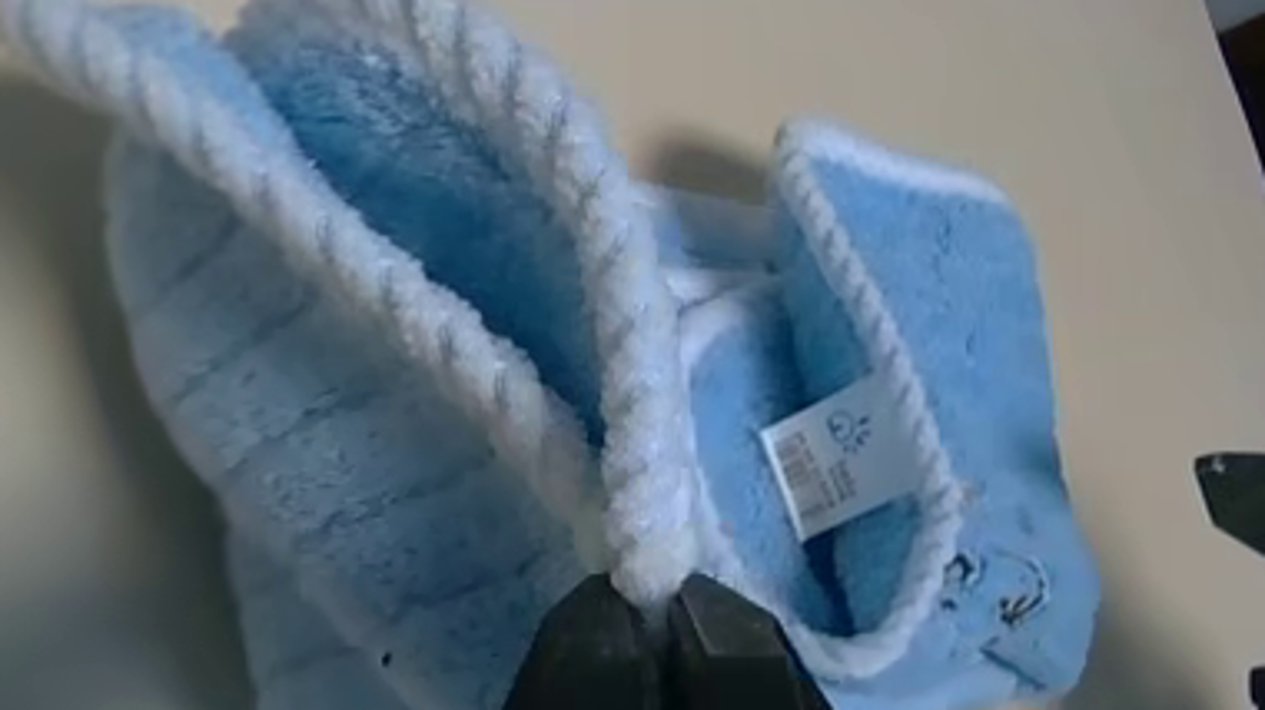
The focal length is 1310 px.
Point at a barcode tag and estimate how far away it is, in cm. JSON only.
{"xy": [841, 459], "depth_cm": 23.7}
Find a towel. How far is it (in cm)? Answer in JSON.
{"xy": [466, 369], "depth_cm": 12.4}
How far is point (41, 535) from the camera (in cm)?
18.7
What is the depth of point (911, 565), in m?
0.220
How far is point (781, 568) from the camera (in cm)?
23.3
